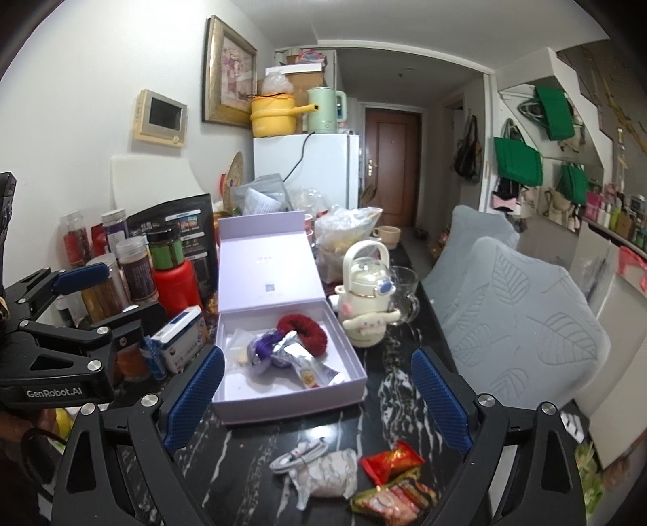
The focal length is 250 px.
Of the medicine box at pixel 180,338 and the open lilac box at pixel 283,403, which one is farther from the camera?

It would be the medicine box.

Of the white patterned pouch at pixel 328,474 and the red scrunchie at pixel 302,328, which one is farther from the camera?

It would be the red scrunchie.

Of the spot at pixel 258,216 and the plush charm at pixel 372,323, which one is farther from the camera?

It would be the spot at pixel 258,216.

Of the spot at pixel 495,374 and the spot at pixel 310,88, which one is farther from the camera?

It would be the spot at pixel 310,88.

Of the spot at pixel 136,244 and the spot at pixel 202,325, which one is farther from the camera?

It would be the spot at pixel 202,325.

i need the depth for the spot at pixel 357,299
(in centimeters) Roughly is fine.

Estimated at 41 cm.

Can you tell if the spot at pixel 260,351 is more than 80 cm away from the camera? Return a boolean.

false

